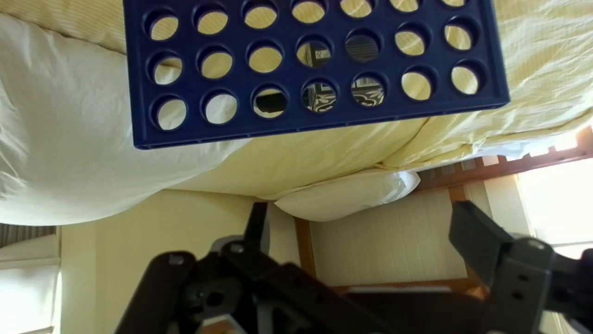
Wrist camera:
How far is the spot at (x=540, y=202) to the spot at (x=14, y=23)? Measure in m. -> about 1.803 m
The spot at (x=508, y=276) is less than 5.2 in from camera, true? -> yes
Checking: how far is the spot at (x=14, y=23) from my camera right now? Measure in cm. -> about 42.4 cm
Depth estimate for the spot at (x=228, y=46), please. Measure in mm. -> about 248 mm
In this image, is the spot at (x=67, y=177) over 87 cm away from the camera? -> no
